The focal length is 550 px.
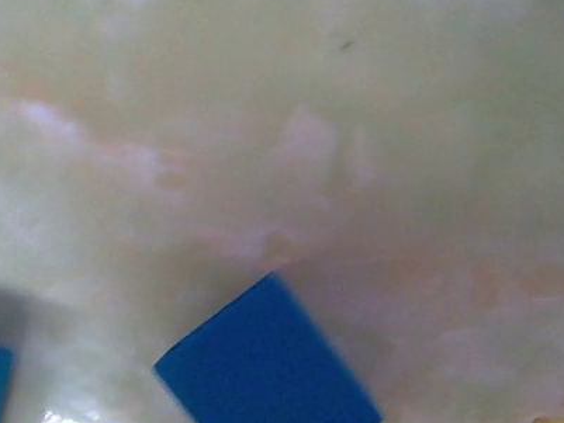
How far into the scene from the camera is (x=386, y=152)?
127mm

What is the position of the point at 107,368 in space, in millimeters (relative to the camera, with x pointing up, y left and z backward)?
(-37, 40, -127)

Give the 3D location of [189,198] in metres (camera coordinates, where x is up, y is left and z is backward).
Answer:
(0.003, 0.021, -0.128)

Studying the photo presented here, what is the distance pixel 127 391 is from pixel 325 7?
100 millimetres

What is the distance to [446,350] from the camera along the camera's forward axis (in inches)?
4.96

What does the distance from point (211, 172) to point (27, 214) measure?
0.04 metres

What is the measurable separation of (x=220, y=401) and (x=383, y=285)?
4.5 centimetres

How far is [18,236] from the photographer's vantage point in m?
0.13

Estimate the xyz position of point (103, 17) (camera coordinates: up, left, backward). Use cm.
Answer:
(4.4, 4.0, -12.8)

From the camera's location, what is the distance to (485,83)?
4.99 inches

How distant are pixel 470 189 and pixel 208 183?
61 millimetres

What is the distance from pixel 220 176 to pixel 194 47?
0.099 feet

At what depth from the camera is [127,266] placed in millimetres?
128

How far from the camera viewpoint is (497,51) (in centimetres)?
12.7

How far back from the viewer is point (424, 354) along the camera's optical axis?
0.13 metres

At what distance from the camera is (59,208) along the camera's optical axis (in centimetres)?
12.8

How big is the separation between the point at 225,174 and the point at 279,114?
0.061 feet

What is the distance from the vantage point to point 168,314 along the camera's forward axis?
0.418 ft
